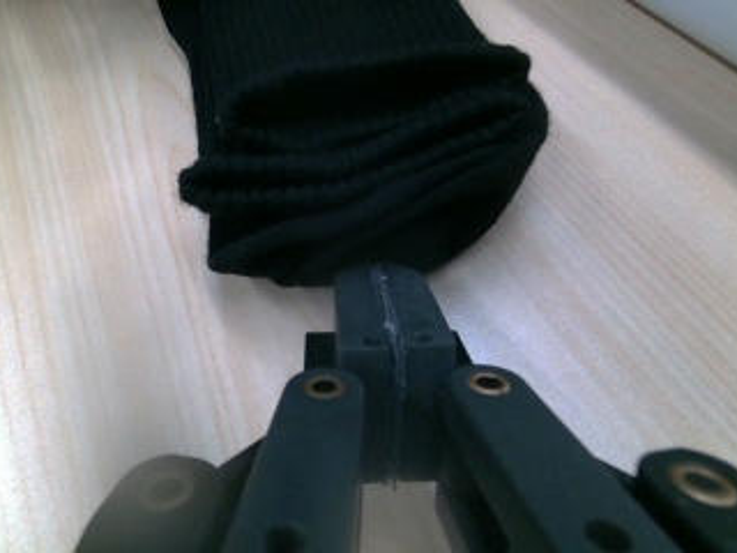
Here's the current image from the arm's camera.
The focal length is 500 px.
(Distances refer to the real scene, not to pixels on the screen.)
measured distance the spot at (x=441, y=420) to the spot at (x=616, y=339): 5.8 cm
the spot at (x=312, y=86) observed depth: 10.0 cm
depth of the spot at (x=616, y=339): 11.1 cm
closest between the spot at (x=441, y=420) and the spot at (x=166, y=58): the spot at (x=441, y=420)
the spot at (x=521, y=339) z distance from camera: 11.3 cm
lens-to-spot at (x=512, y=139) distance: 9.8 cm
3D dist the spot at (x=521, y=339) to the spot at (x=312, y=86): 7.0 cm
